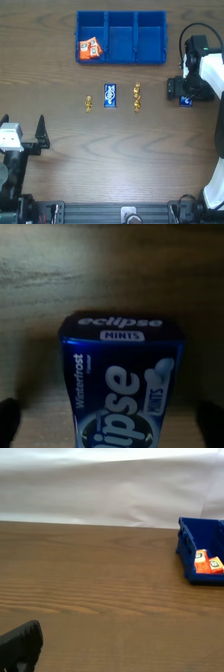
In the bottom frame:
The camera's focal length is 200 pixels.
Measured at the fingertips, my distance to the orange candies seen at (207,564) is 13 inches.
